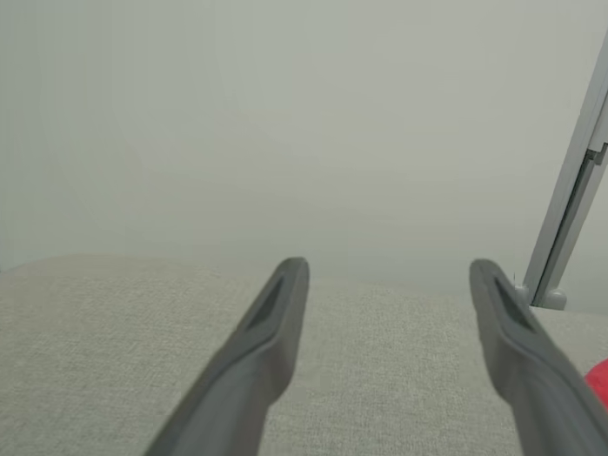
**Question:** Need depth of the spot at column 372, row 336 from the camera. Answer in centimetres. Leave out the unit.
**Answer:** 34.8

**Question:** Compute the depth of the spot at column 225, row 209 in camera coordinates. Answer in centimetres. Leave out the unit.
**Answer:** 74.7

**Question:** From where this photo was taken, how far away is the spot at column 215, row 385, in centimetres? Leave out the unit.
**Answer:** 7.3

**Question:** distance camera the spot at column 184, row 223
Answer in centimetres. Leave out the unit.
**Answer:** 77.5

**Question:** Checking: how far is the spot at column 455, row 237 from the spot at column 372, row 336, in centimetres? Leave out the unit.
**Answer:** 38.2

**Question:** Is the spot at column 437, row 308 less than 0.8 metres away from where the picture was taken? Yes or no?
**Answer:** yes

